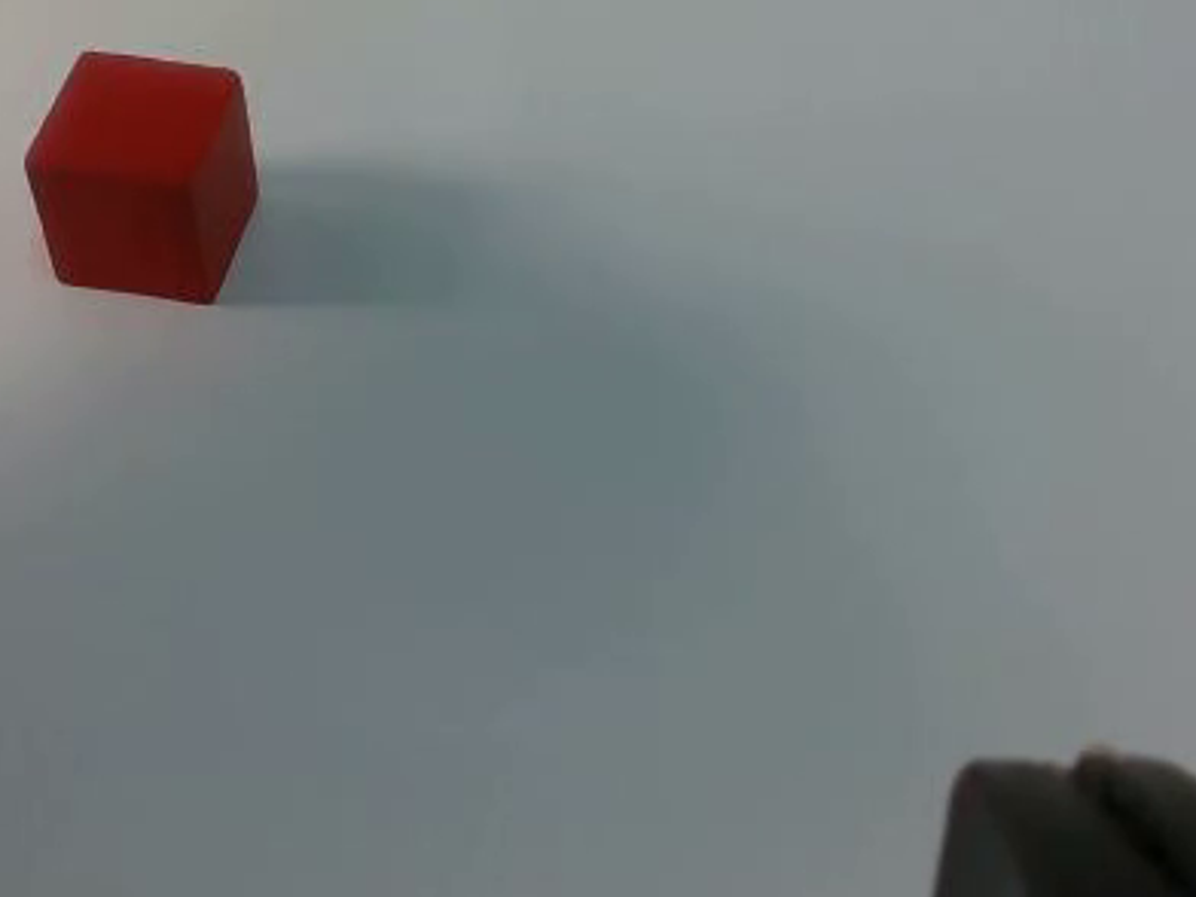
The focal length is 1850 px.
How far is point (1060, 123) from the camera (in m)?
0.563
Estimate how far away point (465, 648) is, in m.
0.455
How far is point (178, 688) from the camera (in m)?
0.453
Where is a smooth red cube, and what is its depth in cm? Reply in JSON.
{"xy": [138, 160], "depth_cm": 50.3}
